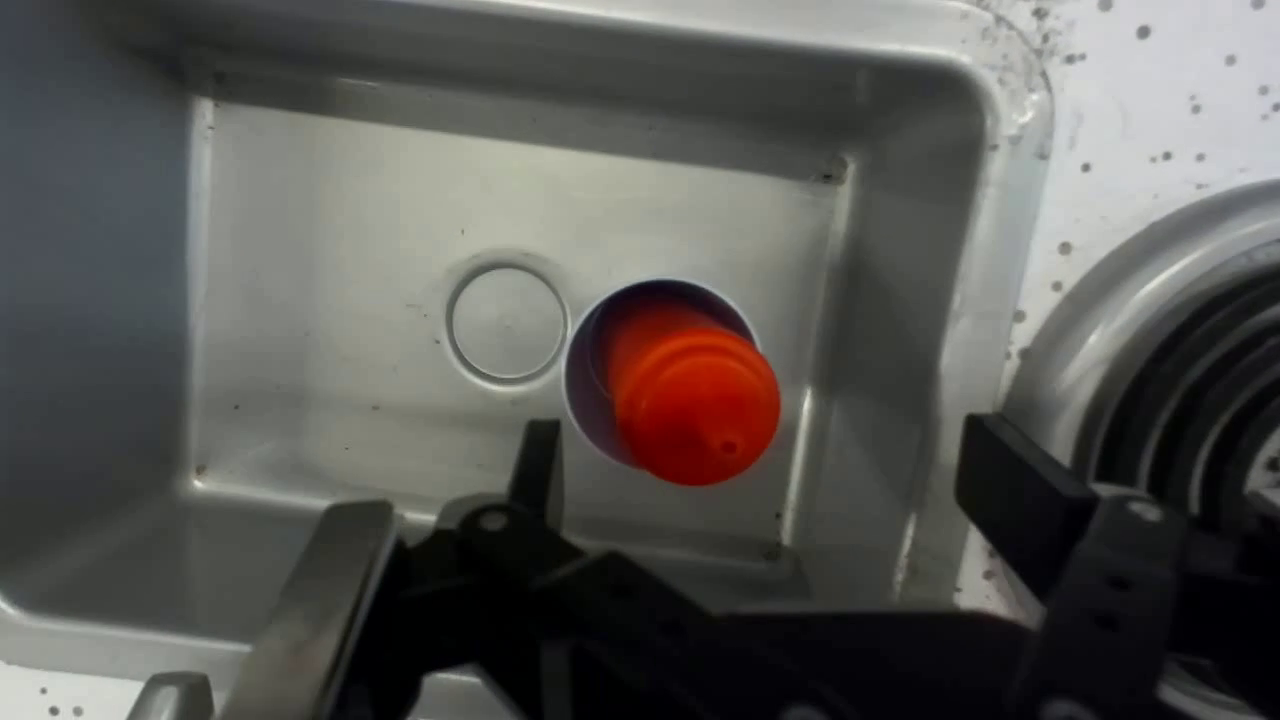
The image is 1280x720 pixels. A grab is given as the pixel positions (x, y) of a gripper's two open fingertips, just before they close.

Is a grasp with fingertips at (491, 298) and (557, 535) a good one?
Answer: No

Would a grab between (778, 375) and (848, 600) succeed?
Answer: No

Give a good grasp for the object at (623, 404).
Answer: [[549, 381], [805, 362]]

